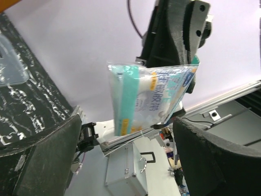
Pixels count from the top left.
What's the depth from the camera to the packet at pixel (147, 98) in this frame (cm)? It's 12.9 cm away.
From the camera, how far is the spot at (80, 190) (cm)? 57.8 cm or so.
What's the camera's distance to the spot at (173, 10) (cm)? The camera is 18.3 cm from the spot at (173, 10).
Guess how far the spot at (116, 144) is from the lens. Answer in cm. Roughly 90.8 cm.
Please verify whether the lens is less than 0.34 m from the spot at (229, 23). Nope
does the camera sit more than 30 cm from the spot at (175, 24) Nope
